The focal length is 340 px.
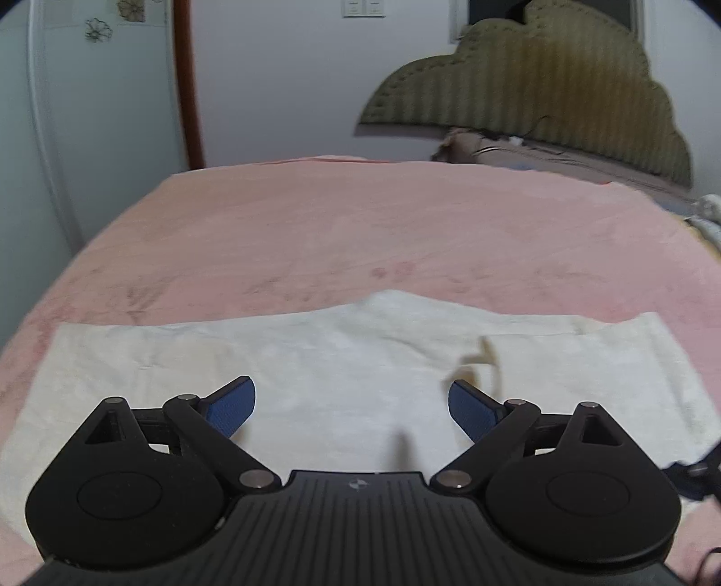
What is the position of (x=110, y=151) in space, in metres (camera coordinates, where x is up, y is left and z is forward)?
(0.478, 0.775, 0.763)

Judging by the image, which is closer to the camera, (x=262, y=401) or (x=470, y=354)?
(x=262, y=401)

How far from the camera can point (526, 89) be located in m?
1.176

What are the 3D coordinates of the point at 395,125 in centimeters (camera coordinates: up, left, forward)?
(80.1, -16.8, 136.7)

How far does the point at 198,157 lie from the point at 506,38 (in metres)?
1.550

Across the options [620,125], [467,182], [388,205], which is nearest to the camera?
[388,205]

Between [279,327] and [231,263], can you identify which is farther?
[231,263]

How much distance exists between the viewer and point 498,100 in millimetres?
1223

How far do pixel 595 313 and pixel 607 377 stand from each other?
0.334 feet

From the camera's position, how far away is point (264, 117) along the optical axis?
1338 millimetres

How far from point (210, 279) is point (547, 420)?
356mm

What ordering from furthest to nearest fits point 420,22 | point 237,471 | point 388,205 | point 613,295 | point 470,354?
point 420,22
point 388,205
point 613,295
point 470,354
point 237,471

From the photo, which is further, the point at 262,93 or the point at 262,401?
the point at 262,93

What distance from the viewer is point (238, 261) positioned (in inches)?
15.35

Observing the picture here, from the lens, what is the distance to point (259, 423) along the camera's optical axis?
22.6 cm

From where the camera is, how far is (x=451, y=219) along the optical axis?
0.495 meters

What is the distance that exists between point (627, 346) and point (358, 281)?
312mm

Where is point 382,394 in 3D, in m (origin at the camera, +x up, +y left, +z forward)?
(-0.069, -0.019, 0.253)

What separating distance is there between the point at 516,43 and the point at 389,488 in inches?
66.75

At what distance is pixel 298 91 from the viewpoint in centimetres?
126.8

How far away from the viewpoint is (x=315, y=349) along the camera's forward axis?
0.273 meters

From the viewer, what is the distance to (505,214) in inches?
20.57

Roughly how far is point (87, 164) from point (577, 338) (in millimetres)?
1143
